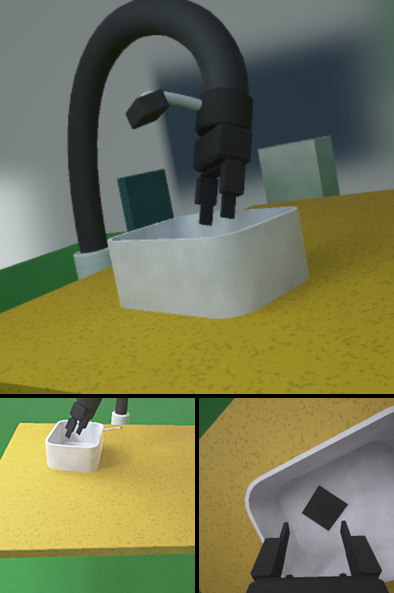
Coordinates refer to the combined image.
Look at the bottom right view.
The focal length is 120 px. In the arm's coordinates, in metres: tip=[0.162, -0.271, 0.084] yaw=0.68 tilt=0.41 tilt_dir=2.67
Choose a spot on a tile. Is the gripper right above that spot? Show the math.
Tile: pixel (324, 508)
Spot straight below the gripper: (322, 511)
Error right in the picture ≈ 0.004 m
Error up in the picture ≈ 0.006 m
Picture right, in the arm's axes = (cos(yaw), sin(yaw)) = (cos(0.68), sin(0.68)) = (0.778, 0.629)
Picture up, in the arm's axes = (-sin(yaw), cos(yaw)) = (-0.629, 0.778)
Move = error right × picture right + error up × picture up = 0.004 × (0.778, 0.629) + 0.006 × (-0.629, 0.778) = (-0.001, 0.007) m
Goal = tip + move = (0.162, -0.271) + (-0.001, 0.007) = (0.161, -0.264) m
Distance to move = √((-0.001)² + 0.007²) = 0.007 m
Lined up (within 0.02 m)? 0.007 < 0.02, so yes
